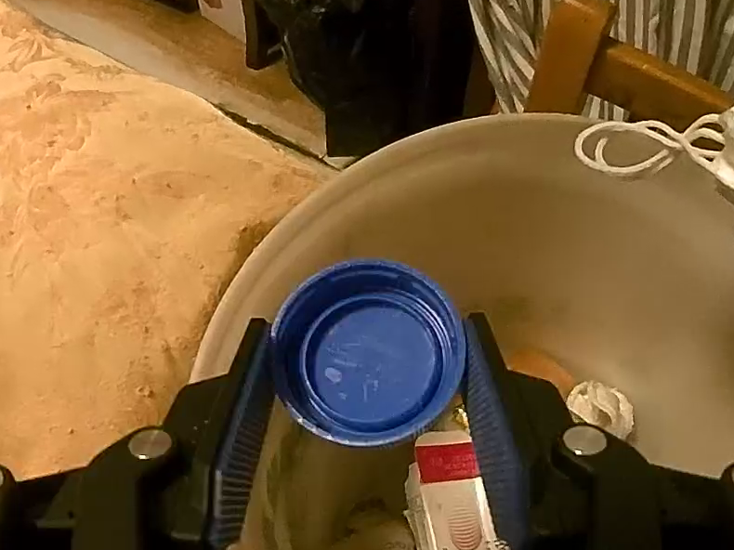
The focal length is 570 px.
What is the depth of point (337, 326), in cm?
12.3
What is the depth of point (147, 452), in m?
0.07
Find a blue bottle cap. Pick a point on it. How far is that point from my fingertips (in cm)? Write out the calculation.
Where the fingertips would meet: at (372, 348), depth ≈ 13.1 cm
Blue bottle cap: at (366, 341), depth ≈ 12.1 cm
Ahead = object depth − fingertip depth = 12.1 − 13.1 = -1.0 cm
Right of the fingertips ≈ -0.1 cm
Down from the fingertips ≈ -0.4 cm
Total distance = √(ahead² + right² + down²) = √((-1.0)² + (-0.1)² + (-0.4)²) = 1.1 cm
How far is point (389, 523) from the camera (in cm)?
29.2
